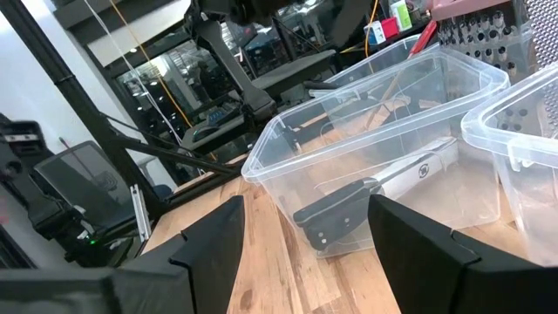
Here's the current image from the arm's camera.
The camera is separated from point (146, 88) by 3.63 m.
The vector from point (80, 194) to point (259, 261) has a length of 2.46 m.
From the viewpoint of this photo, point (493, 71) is 0.24 m away.
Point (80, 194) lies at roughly 2.25 m from the camera.
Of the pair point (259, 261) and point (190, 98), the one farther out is point (190, 98).
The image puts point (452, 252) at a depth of 0.06 m.
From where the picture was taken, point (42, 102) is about 3.12 m away.
